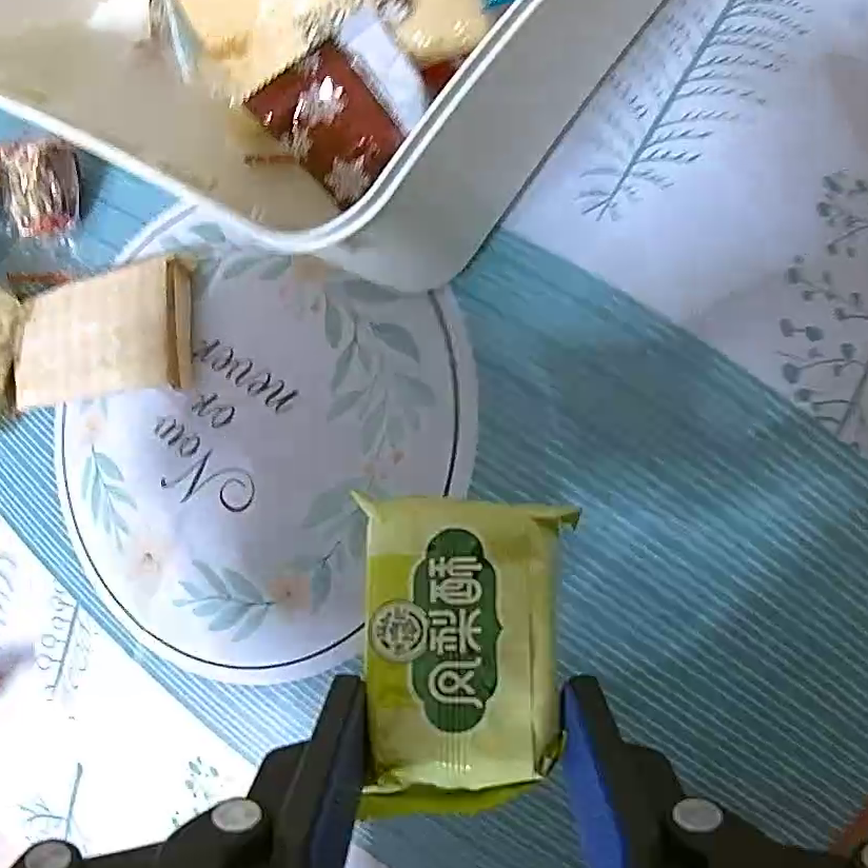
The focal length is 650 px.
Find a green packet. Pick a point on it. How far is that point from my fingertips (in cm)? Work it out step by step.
Where the fingertips would meet: pixel (469, 702), depth ~ 12.9 cm
Green packet: pixel (464, 640), depth ~ 11.6 cm
Ahead = object depth - fingertip depth = 11.6 - 12.9 = -1.3 cm
Right of the fingertips ~ -0.1 cm
Down from the fingertips ~ -1.5 cm
Distance = sqrt(ahead**2 + right**2 + down**2) = sqrt((-1.3)**2 + (-0.1)**2 + (-1.5)**2) = 2.0 cm
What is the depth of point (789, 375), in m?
0.189
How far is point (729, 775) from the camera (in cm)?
20.6
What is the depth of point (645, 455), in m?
0.204
